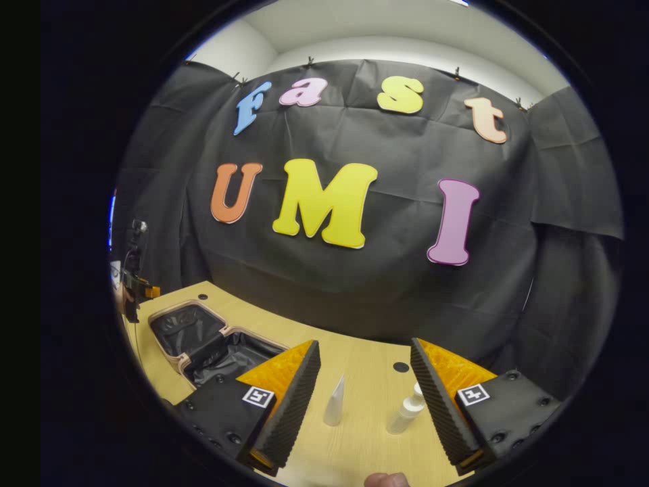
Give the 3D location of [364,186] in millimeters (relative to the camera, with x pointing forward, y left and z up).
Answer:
(763, -135, 234)

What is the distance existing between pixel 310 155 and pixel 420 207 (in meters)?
0.47

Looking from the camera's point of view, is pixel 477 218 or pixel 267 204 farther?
pixel 267 204

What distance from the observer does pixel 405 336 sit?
2.489 ft

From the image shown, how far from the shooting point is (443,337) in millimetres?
711

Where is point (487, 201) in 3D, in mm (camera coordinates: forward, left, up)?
(633, -572, 193)

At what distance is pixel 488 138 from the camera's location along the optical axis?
611 millimetres

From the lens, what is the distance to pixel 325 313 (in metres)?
0.84

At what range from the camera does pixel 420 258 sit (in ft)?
2.35

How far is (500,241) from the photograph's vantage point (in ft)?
2.07

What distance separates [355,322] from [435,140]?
0.86 meters

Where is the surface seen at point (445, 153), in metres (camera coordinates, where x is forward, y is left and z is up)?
(0.671, -0.422, 0.393)

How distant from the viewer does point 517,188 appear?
599 millimetres

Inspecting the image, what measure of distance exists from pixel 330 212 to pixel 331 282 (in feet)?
0.95

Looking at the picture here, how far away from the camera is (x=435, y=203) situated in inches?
27.12

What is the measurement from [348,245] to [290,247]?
0.747 ft

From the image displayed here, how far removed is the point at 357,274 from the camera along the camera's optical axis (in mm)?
781

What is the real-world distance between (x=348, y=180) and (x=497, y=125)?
71.0 cm

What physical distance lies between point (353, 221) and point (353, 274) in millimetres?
217

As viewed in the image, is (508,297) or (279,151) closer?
(508,297)
